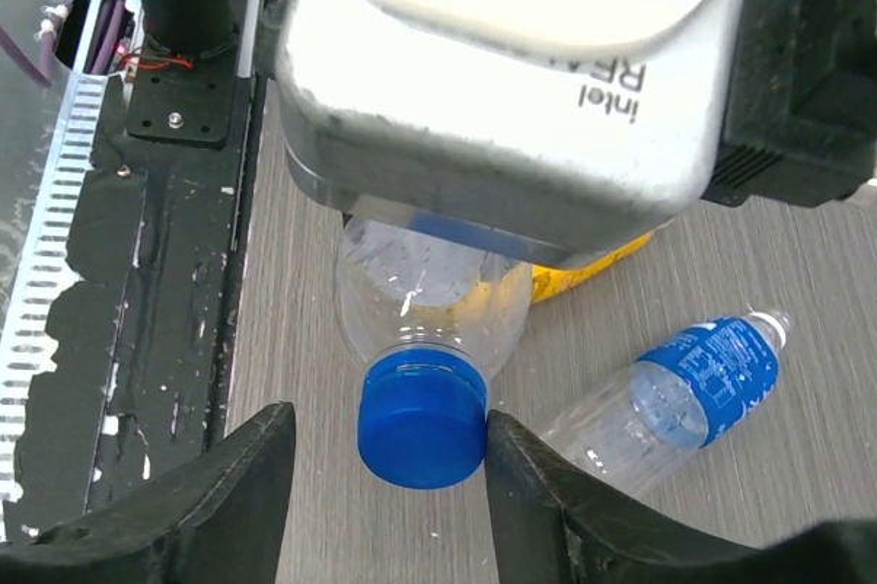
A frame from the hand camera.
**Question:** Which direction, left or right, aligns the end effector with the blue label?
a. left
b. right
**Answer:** b.

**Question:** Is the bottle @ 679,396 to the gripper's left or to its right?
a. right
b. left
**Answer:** a.

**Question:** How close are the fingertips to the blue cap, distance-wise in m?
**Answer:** 0.015 m.

